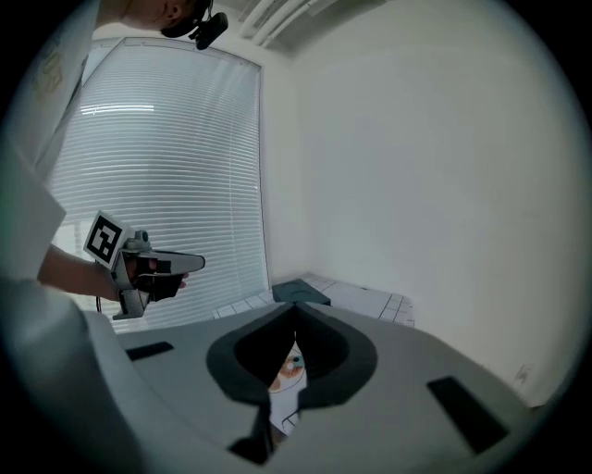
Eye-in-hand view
camera to point (199, 262) distance pls
A: 6.8 cm B: 36.5 cm C: 20.9 cm D: 11.9 cm
C
Judging by depth only, is point (211, 157) nearer to the viewer than point (253, 111)?
A: No B: Yes
B
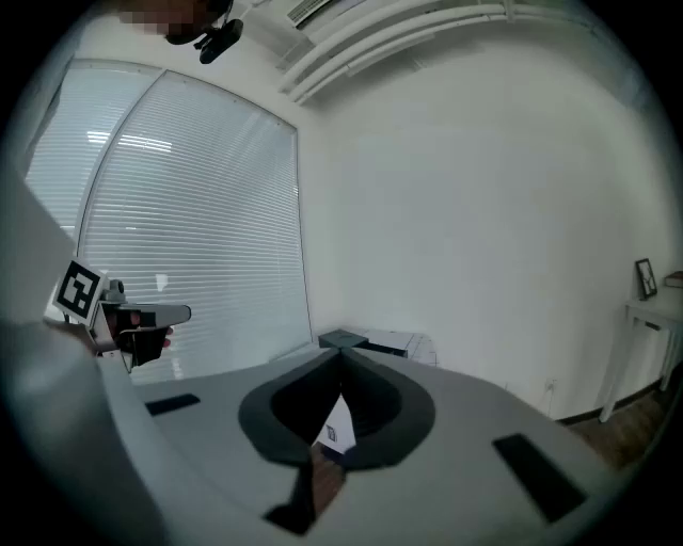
camera to point (376, 206) distance pls
A: 100.3 cm B: 10.7 cm C: 22.6 cm D: 47.6 cm
A
Judging by depth only, is point (302, 224) nearer to the viewer than point (210, 318)?
A: No B: Yes
A
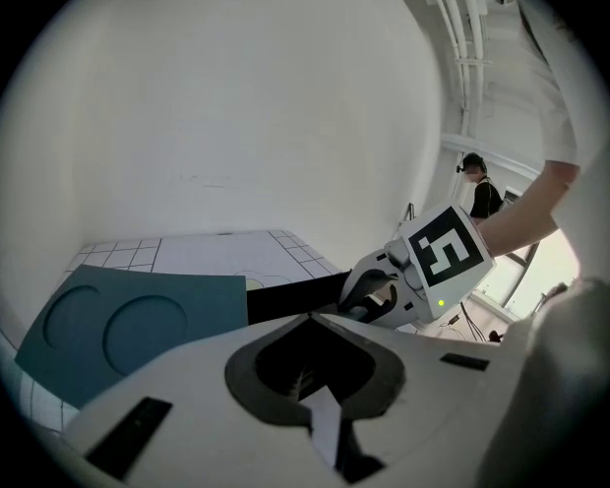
camera to point (265, 264) distance pls
A: 14.7 cm B: 31.4 cm
B
Judging by depth only, is point (410, 278) nearer to the viewer than point (439, 214)?
A: No B: Yes
A
